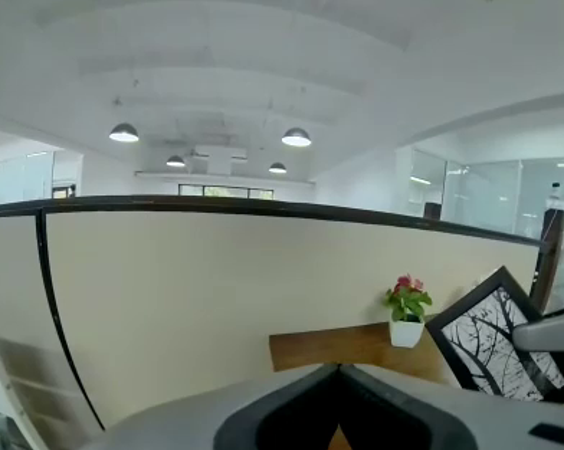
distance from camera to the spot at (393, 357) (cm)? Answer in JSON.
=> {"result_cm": 33.3}
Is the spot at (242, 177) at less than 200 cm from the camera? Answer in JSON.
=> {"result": false}
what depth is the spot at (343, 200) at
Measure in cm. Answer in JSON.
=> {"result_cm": 443.9}
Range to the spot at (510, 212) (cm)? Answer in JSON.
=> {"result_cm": 231.0}
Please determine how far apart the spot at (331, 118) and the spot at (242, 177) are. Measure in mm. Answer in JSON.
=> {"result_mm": 2674}
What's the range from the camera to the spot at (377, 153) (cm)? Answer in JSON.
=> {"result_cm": 345.3}
